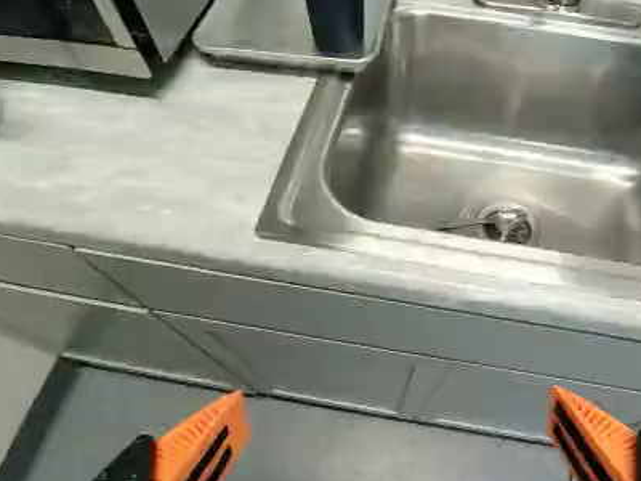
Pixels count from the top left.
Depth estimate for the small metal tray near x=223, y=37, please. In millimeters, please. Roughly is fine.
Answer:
Approx. 584 mm
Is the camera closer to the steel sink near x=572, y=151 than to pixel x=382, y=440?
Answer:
Yes
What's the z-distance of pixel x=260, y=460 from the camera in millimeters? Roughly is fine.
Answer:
Approx. 998 mm
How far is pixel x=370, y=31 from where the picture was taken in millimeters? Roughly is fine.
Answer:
Approx. 550 mm
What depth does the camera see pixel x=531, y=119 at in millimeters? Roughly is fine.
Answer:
Approx. 659 mm
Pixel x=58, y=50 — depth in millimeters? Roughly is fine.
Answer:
Approx. 531 mm
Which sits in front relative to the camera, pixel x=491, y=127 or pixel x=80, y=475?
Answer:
Pixel x=491, y=127
